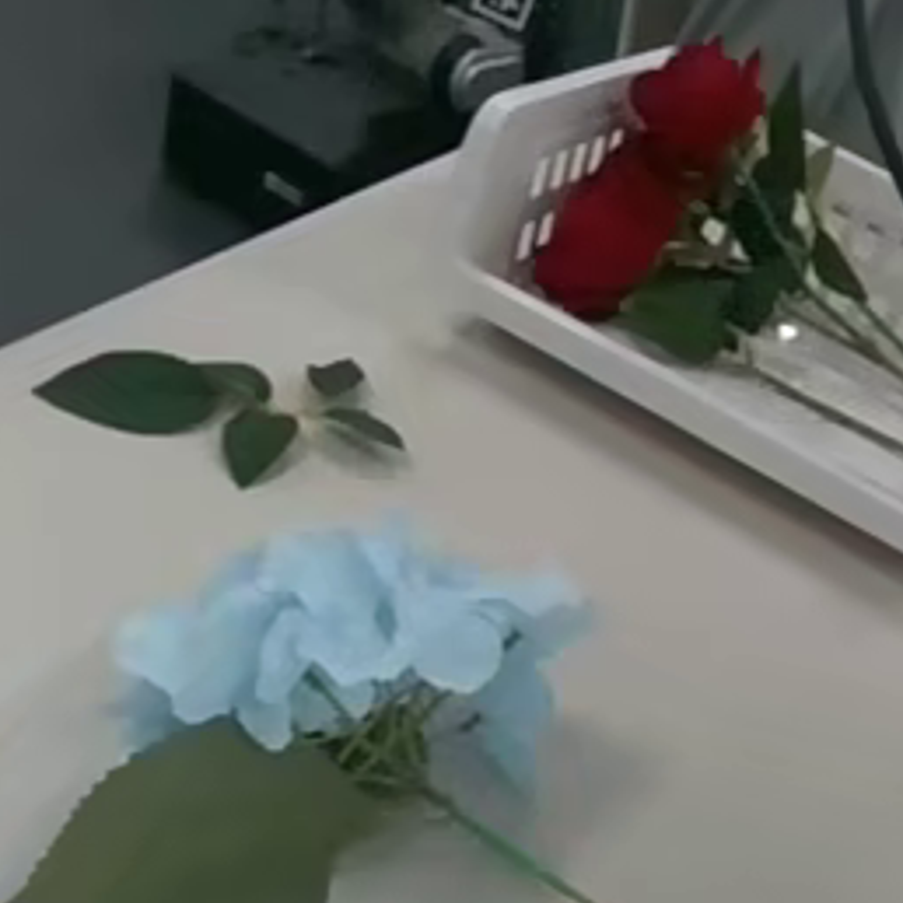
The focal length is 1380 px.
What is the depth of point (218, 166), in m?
2.341
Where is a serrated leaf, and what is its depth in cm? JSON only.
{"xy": [208, 852], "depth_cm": 41.5}
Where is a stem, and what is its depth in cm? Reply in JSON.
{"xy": [498, 845], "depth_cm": 47.9}
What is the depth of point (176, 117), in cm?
233.9
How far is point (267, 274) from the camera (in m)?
0.739
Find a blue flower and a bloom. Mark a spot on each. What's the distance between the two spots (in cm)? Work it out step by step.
Blue flower: at (281, 642), depth ~ 38.8 cm
Bloom: at (701, 106), depth ~ 79.0 cm
Gap across the image ~ 34.0 cm
Depth gap = 79.0 - 38.8 = 40.2 cm
Total distance = sqrt(gap across the image**2 + depth gap**2) = sqrt(34.0**2 + 40.2**2) = 52.7 cm
